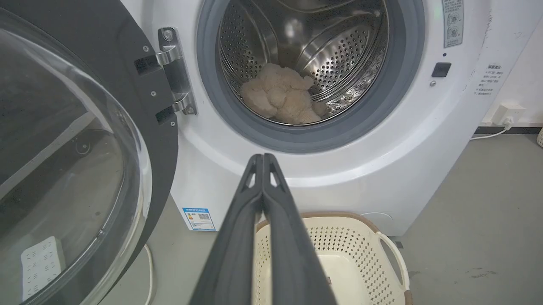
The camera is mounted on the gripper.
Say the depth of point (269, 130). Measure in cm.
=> Approximately 43.9 cm.
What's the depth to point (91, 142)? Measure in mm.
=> 236 mm from the camera.
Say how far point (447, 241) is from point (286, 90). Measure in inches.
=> Close to 25.1 in.
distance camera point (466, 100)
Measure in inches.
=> It's 12.1 in away.
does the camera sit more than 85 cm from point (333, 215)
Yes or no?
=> No.
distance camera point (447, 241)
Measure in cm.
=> Its depth is about 56.8 cm.
